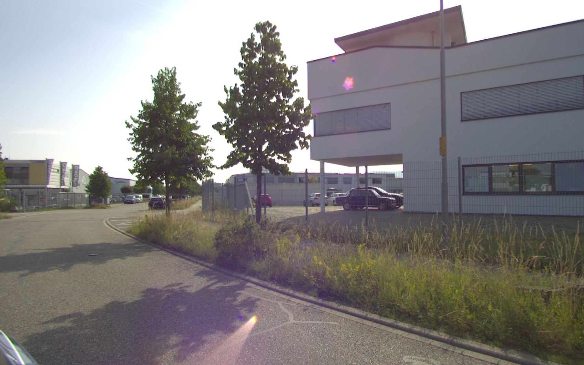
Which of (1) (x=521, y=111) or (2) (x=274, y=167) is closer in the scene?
(2) (x=274, y=167)

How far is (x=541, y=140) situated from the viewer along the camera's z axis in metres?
16.8

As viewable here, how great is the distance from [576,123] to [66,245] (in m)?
21.3

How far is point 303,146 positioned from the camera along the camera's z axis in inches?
313

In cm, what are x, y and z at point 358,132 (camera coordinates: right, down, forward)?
(413, -304, 2136)

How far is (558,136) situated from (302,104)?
15.3m

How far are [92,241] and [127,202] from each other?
61370 mm

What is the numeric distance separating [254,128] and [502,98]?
16.1m

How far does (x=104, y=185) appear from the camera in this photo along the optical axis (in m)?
47.4

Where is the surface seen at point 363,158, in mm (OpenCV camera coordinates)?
(4575, -1520, 21990)

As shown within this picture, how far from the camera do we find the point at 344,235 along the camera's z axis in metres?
10.0

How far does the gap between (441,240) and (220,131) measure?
568cm

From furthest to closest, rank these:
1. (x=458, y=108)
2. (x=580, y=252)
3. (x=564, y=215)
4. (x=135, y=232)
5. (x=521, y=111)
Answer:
1. (x=458, y=108)
2. (x=521, y=111)
3. (x=564, y=215)
4. (x=135, y=232)
5. (x=580, y=252)

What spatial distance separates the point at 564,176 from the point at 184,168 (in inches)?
823

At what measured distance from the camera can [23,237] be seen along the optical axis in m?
11.8

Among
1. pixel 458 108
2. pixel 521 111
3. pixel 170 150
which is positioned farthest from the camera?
pixel 458 108

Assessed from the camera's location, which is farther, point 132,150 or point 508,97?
point 508,97

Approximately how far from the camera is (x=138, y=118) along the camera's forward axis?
12084 mm

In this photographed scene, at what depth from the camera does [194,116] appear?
12.7 m

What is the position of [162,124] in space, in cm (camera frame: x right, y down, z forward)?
(-445, -192, 1162)

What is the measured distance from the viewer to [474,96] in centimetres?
1835

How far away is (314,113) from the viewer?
8.10m

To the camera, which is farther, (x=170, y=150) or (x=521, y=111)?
(x=521, y=111)
